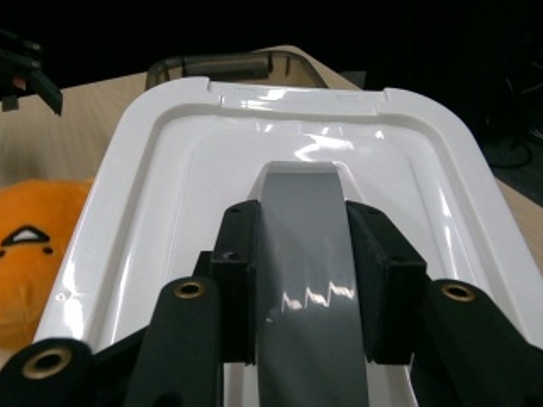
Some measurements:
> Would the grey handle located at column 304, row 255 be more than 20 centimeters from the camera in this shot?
no
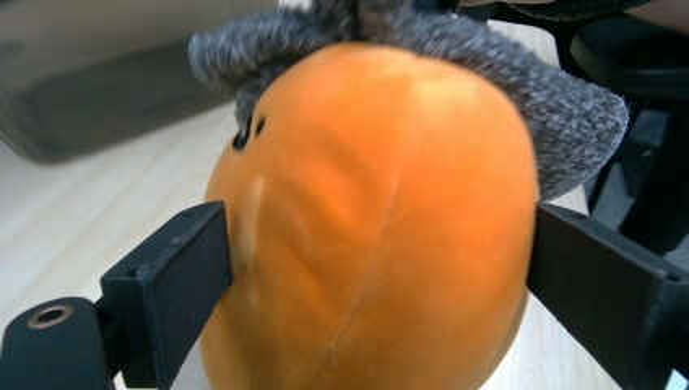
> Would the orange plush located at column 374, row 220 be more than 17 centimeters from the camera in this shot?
no
